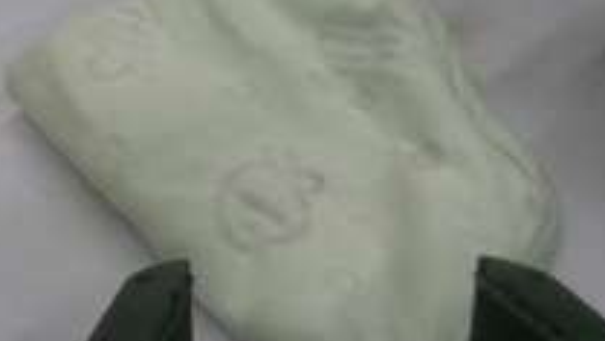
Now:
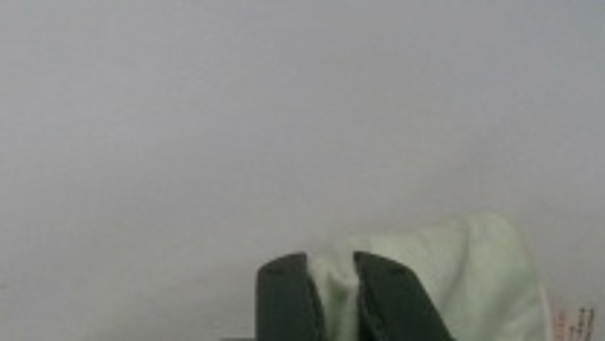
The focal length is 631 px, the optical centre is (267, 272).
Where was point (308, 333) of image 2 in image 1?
on the gripper
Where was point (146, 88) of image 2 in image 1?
out of view
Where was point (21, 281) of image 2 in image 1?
out of view
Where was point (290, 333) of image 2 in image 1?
on the gripper
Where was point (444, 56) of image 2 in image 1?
out of view
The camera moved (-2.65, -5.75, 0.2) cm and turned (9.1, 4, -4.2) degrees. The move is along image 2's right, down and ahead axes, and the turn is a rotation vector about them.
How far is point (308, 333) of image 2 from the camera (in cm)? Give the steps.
In image 1: it moves with the camera, so can't triangulate
Estimated depth ≈ 8.5 cm
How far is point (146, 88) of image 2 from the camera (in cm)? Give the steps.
In image 1: out of view, so can't triangulate
Estimated depth ≈ 26.2 cm
